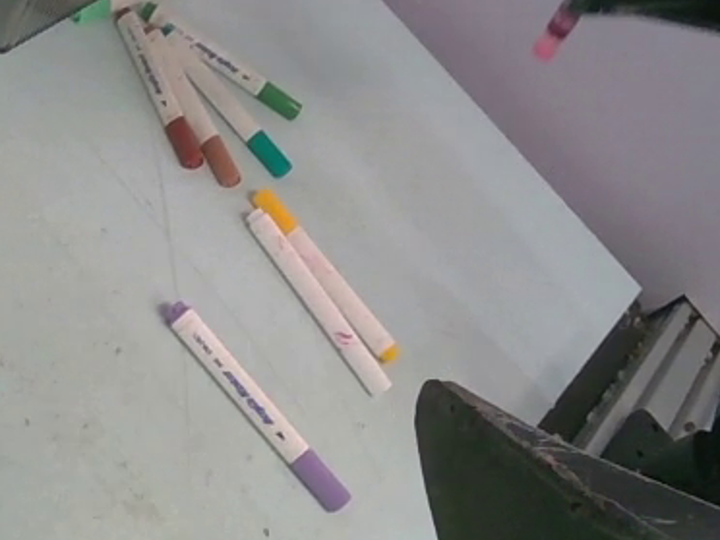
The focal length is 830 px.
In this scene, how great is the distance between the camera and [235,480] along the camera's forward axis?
0.363 m

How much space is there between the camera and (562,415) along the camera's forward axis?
56.9 cm

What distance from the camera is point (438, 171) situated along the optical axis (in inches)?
25.99

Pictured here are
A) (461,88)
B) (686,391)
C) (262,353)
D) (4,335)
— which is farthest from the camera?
(461,88)

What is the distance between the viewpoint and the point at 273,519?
36.5 cm

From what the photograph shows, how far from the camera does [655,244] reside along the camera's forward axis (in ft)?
2.635

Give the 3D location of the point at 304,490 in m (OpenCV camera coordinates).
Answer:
(-0.027, 0.103, 0.388)

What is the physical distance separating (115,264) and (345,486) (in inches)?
6.12

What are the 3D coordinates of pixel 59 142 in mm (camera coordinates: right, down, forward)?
(-156, -67, 414)

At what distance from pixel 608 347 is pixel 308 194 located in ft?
0.926

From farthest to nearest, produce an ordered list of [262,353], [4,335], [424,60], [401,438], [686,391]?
[424,60] → [686,391] → [401,438] → [262,353] → [4,335]

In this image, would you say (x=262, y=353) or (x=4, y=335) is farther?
(x=262, y=353)

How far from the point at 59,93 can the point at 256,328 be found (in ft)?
0.551

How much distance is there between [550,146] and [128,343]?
0.546 metres

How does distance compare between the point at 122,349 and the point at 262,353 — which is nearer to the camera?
the point at 122,349

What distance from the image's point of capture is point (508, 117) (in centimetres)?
82.5

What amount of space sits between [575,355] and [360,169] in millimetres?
202

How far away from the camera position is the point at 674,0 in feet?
1.140

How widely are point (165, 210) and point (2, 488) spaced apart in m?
0.190

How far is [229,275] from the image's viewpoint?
17.28 inches

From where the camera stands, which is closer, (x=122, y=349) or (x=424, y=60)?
(x=122, y=349)

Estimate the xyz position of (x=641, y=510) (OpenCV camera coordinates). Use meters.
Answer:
(0.029, 0.025, 0.094)

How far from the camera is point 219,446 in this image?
369 mm
